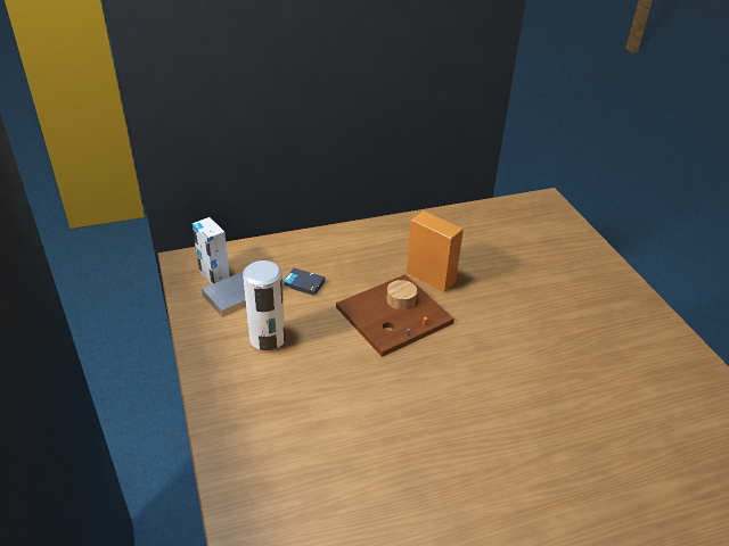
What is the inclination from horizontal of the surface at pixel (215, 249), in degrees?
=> 90 degrees
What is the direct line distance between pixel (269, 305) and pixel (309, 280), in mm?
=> 178 millimeters
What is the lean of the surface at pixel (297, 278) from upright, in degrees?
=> 90 degrees
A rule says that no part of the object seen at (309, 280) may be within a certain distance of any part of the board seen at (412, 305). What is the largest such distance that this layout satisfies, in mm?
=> 44 millimeters
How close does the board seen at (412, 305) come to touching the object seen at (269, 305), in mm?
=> 98 millimeters
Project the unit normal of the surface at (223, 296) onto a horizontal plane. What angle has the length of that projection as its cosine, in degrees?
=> 90 degrees
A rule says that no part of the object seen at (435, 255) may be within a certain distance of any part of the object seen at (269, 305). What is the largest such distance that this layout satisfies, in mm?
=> 245 millimeters
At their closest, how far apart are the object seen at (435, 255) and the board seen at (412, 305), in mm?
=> 14 millimeters
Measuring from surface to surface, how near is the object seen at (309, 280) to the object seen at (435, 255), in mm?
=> 138 millimeters
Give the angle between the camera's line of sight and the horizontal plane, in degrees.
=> 39 degrees
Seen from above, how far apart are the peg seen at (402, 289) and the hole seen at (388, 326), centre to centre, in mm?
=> 65 millimeters
